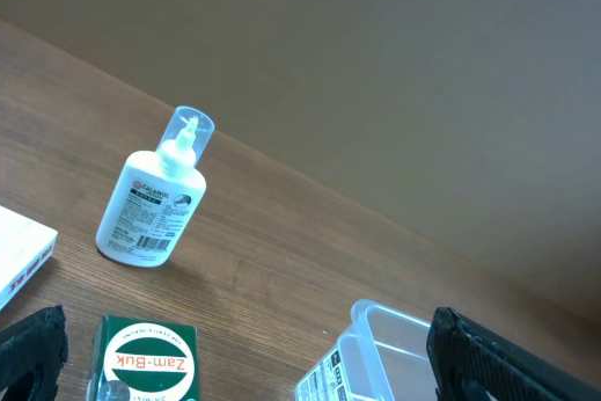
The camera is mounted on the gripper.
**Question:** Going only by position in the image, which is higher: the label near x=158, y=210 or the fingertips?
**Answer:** In the image, the label near x=158, y=210 appears higher than the fingertips.

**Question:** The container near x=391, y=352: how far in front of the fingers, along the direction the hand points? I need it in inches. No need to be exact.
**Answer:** Looks like 5 inches.

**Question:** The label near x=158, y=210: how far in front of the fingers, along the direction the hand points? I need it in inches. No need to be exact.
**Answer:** Looks like 7 inches.

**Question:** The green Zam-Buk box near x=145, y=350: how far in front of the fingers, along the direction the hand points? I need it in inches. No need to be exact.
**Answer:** Looks like 4 inches.

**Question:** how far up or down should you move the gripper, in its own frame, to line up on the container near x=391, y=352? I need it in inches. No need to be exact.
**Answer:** Move the gripper 6 inches down.

